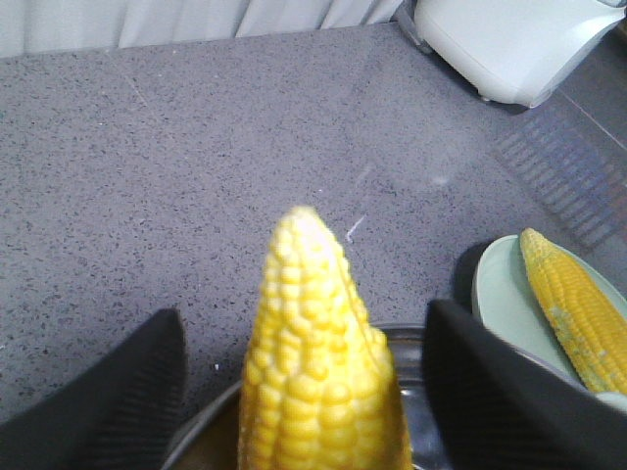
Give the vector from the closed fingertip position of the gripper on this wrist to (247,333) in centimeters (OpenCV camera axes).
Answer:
(-3.4, 4.4, 17.5)

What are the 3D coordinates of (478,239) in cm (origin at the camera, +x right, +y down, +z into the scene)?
(16.4, 2.5, 45.4)

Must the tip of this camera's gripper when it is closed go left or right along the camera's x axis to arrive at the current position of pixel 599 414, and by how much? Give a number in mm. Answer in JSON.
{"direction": "right", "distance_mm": 43}

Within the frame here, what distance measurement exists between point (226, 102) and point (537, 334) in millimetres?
321

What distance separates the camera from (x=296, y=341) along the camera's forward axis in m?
0.104

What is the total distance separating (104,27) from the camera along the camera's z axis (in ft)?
1.264

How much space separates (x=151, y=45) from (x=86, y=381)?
38.9cm

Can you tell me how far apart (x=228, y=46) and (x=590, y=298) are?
1.251 feet

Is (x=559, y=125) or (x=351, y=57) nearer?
(x=351, y=57)

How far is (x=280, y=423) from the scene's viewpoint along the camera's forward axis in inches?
4.07

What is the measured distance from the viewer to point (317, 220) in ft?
0.361

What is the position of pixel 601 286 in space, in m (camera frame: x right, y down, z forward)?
(0.272, 0.067, 0.447)

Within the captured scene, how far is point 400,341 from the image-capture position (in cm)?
17.4

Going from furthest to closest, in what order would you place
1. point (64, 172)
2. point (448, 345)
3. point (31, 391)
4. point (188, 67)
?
point (188, 67) > point (64, 172) > point (31, 391) > point (448, 345)

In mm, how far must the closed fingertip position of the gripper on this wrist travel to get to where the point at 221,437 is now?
39

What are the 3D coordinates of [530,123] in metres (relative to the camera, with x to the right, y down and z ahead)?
(0.305, -0.120, 0.655)

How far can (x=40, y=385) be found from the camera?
23.3 centimetres

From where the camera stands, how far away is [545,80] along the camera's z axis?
57.7cm

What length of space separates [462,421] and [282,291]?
0.044 m

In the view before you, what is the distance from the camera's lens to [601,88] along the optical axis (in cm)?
86.9

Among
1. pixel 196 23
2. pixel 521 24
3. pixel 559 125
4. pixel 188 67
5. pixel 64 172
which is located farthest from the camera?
pixel 559 125

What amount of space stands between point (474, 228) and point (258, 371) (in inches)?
15.52

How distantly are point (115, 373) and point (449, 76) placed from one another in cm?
62.8

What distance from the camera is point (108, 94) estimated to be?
363mm

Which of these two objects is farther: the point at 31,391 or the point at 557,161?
the point at 557,161

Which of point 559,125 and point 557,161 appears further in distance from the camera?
point 559,125

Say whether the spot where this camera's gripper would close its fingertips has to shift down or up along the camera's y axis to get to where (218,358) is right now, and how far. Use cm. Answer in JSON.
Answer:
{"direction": "down", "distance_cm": 5.4}
